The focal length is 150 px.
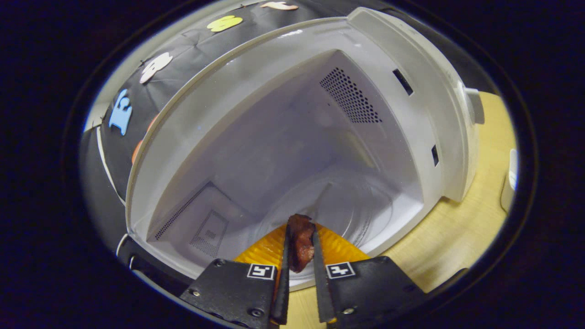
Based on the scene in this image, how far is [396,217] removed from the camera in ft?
0.48

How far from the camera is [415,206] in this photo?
0.434 ft

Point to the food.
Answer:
(299, 244)

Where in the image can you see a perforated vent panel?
(349, 96)

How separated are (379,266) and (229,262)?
80mm

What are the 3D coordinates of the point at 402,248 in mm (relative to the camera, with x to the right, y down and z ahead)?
(149, 126, 128)

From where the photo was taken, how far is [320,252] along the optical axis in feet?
0.26

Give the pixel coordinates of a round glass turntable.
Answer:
(361, 214)

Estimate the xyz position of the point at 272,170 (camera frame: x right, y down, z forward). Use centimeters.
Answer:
(-4.5, 0.6, 28.9)

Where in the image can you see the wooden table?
(457, 233)

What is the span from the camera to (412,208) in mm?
136

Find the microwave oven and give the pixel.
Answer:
(412,87)

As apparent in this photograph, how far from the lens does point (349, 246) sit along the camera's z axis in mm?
83

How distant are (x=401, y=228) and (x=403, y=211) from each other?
2.7 cm

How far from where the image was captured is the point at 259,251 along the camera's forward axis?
8.3cm

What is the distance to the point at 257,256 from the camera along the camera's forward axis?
7.7 cm

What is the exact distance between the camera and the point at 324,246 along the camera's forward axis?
8.7cm
